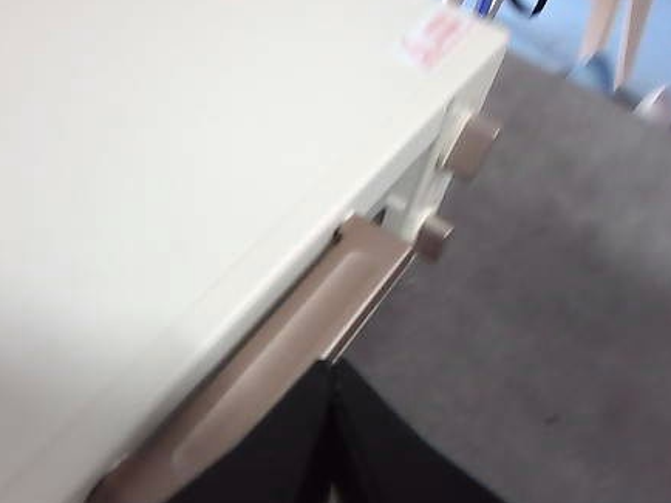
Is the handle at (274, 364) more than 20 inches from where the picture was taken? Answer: no
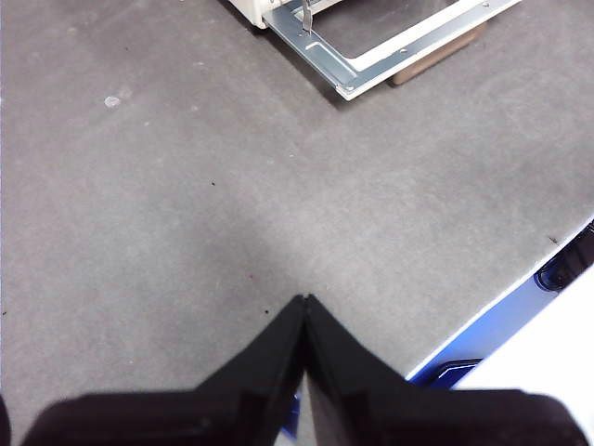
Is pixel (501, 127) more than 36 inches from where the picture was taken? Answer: no
